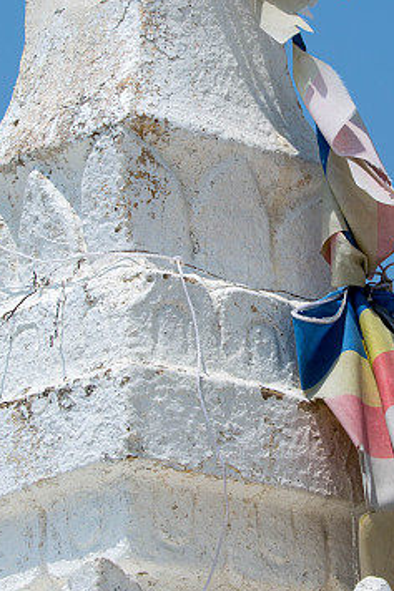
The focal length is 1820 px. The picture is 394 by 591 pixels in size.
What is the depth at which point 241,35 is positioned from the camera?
6.42m

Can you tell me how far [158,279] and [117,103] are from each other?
665mm

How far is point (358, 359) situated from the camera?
5.91 metres

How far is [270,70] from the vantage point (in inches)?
256

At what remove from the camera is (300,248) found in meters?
6.29

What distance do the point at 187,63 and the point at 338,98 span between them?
53 cm

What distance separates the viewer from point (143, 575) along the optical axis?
549 cm

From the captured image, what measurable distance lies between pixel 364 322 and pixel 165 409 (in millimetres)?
859

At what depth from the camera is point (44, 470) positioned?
5.61 metres

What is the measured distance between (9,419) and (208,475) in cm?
70

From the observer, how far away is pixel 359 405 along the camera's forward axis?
582cm

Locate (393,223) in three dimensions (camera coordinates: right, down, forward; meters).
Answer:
(0.65, -0.24, 6.07)

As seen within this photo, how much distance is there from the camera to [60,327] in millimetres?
5837

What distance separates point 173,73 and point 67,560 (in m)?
1.67

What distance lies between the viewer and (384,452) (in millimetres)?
5778

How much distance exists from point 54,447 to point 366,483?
3.26 ft

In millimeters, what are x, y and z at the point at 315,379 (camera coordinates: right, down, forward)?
(385, 274, 5958)

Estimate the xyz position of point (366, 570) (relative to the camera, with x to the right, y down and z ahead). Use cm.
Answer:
(54, 87, 580)
